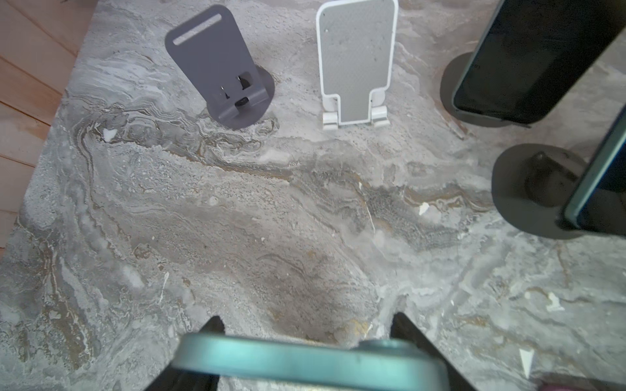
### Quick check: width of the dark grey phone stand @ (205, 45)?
Roughly 2.2 inches.

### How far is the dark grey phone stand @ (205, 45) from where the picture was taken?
I'd say 7.0 inches.

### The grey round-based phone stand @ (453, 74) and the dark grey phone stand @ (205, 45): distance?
Roughly 9.7 inches in a straight line.

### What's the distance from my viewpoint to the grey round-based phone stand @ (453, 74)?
Close to 9.2 inches.

